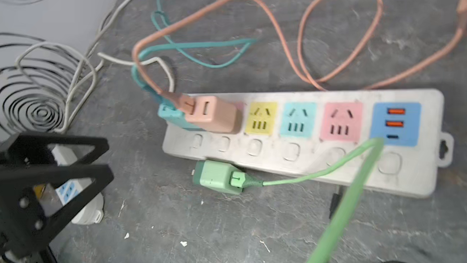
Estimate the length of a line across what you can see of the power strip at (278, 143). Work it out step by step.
Physical size ≈ 31.1 cm
Opposite edges: (163, 143), (453, 143)
Size in pixels = 453 - 163 = 290 px
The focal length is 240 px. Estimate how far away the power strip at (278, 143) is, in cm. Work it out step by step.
Depth = focal length × physical size / size in pixels = 240 × 31.1 / 290 = 25.7 cm
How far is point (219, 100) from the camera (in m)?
0.235
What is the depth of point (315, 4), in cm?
29.3
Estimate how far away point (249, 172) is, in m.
0.286
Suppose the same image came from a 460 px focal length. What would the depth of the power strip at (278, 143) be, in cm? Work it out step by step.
Depth = focal length × physical size / size in pixels = 460 × 31.1 / 290 = 49.3 cm
